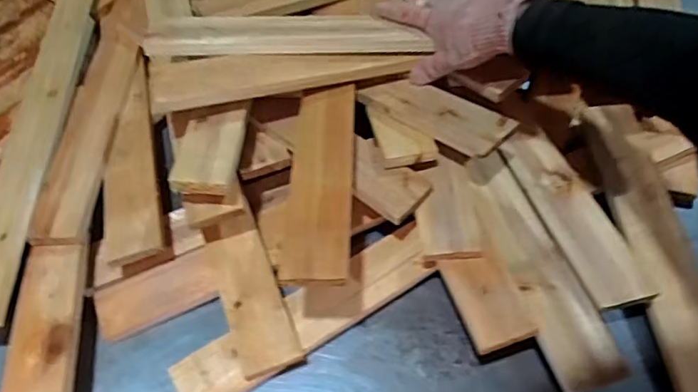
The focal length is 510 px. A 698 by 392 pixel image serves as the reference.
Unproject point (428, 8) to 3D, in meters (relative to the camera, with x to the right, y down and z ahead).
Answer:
(0.084, -0.200, 0.561)

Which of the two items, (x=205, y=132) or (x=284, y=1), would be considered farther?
(x=284, y=1)

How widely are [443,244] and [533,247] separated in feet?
0.307

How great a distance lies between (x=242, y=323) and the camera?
0.499 m

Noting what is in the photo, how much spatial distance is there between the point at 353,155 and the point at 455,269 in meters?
0.157

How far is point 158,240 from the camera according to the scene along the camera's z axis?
20.72 inches

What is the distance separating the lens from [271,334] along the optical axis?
49.0 cm

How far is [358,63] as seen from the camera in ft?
1.825

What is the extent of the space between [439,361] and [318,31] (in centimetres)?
37.0

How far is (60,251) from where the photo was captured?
52.3 cm

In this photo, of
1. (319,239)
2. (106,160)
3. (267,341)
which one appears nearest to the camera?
(319,239)

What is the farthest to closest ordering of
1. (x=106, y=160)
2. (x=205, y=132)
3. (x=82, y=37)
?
(x=82, y=37) → (x=106, y=160) → (x=205, y=132)

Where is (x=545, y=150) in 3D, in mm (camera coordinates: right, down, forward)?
(223, -51, 597)

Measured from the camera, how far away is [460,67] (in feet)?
1.797

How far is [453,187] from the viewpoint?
0.562m

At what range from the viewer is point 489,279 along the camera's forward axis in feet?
1.650

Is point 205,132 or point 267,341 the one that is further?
point 205,132

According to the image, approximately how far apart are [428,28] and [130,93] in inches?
15.08

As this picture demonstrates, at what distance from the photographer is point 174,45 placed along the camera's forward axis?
55.1 centimetres

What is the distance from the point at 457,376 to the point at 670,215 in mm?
286

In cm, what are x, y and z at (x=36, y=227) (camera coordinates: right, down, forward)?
(-33.1, 3.4, 52.5)

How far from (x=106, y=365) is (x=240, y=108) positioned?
0.298 metres

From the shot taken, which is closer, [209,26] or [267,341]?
[267,341]
